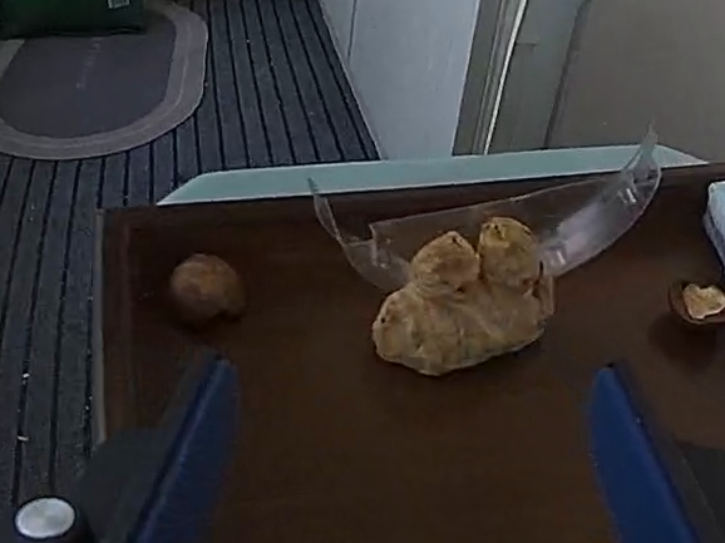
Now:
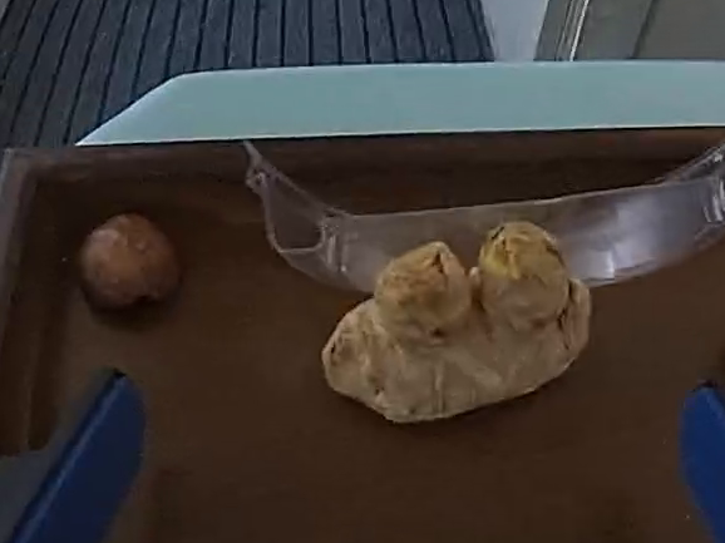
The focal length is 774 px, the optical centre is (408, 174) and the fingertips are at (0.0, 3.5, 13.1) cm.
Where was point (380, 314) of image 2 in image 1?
[416, 287]
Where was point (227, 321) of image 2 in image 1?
[277, 336]
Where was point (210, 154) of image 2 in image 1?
[260, 207]
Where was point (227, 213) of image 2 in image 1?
[276, 253]
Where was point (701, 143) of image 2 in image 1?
[610, 176]
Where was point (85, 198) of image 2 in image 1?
[168, 242]
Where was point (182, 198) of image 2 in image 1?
[244, 241]
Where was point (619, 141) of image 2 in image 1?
[551, 184]
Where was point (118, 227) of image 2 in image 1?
[199, 260]
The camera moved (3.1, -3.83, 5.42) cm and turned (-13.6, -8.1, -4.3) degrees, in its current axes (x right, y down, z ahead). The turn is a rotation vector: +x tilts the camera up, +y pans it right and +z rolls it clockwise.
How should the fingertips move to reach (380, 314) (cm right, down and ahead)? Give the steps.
Match in image 1: (416, 287)
Lens distortion: small
Without the rotation = (416, 287) rotated by (13.6, 8.1, 4.3) degrees = (525, 107)
Disparity in y = 107 - 314 = -207 px
Pixels from centre = 107 - 174 = -67 px
Depth = (focal length * move down - pixels from centre * move ahead) / disparity = (774 * (-3.83) - (-67) * 5.42) / (-207) = (-2964.42 - (-363.14)) / (-207) = -2601.28 / (-207) = 12.6 cm
Right of the camera = (x - centre x) * depth / focal length = (380 - 408) * 12.6 / 774 = -0.5 cm
Down from the camera = (y - centre y) * depth / focal length = (314 - 174) * 12.6 / 774 = 2.3 cm
From the fingertips = (right, down, depth) - fingertips = (-0.5, 2.3, 12.6) - (0.0, 3.5, 13.1) = (-0.5, -1.2, -0.5) cm
Is that point where the fingertips would close? maybe
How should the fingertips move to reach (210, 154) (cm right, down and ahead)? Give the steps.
Match in image 1: (260, 207)
Lens distortion: small
Without the rotation = (260, 207) rotated by (13.6, 8.1, 4.3) degrees = (375, 15)
Disparity in x = 375 - 210 = 165 px
Pixels from centre = 375 - 408 = -33 px
Depth = (focal length * move right - pixels from centre * move ahead) / disparity = (774 * 3.1 - (-33) * 5.42) / 165 = (2399.4 - (-178.86)) / 165 = 2578.26 / 165 = 15.6 cm
Right of the camera = (x - centre x) * depth / focal length = (210 - 408) * 15.6 / 774 = -4.0 cm
Down from the camera = (y - centre y) * depth / focal length = (154 - 174) * 15.6 / 774 = -0.4 cm
From the fingertips = (right, down, depth) - fingertips = (-4.0, -0.4, 15.6) - (0.0, 3.5, 13.1) = (-4.0, -3.9, 2.5) cm
Is that point where the fingertips would close? no
